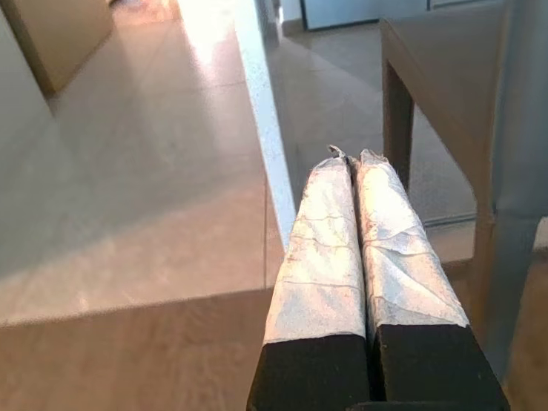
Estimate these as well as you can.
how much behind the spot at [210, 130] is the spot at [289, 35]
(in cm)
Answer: about 71 cm
